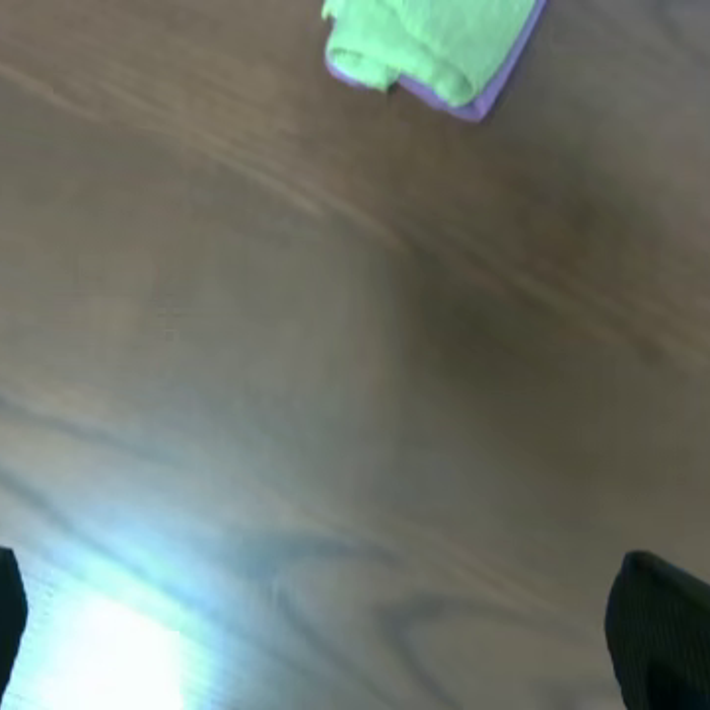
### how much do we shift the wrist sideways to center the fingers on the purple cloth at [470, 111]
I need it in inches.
4.0 in right

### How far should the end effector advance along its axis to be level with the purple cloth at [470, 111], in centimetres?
36.7 cm

